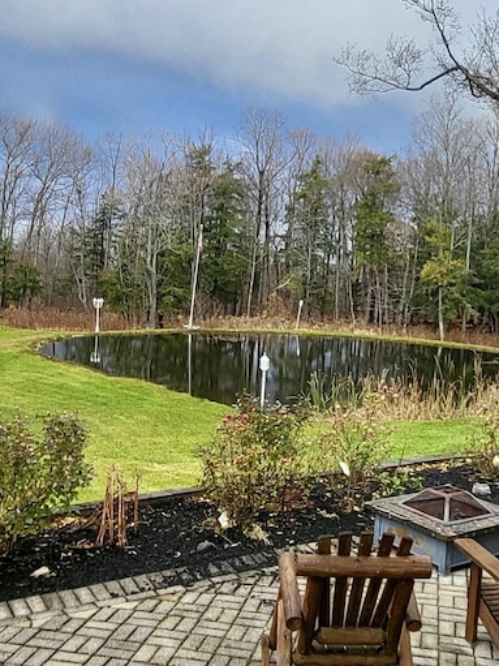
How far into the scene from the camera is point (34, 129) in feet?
96.0

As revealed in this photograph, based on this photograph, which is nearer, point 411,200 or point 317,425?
point 317,425

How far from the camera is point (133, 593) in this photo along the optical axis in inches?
129

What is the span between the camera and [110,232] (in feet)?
98.8

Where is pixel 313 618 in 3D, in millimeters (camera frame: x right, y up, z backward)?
(229, -1009, -2180)

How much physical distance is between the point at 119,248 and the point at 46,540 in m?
26.1

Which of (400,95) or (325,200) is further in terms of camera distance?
(325,200)

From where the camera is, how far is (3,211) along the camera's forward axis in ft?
94.1

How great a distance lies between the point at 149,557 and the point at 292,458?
136 cm

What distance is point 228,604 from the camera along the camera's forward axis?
10.4 feet

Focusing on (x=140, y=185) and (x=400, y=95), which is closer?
(x=400, y=95)

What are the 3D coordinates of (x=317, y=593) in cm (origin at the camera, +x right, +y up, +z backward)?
(24, -91, -215)

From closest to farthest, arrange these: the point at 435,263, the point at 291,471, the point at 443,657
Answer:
the point at 443,657 → the point at 291,471 → the point at 435,263

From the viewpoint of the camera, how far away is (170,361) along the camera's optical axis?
16.5 metres

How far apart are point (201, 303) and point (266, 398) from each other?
666 inches

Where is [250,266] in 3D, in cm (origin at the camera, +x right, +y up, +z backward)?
(12, 322, -3001)

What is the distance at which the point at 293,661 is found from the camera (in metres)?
2.18

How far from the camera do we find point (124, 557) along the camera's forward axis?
3.72 m

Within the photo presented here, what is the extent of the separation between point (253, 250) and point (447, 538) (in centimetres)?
2666

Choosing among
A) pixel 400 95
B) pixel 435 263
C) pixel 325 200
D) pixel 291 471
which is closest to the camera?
pixel 291 471

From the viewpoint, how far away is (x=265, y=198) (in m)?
30.2

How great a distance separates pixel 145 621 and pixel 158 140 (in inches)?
1197

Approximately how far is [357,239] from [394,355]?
9527mm
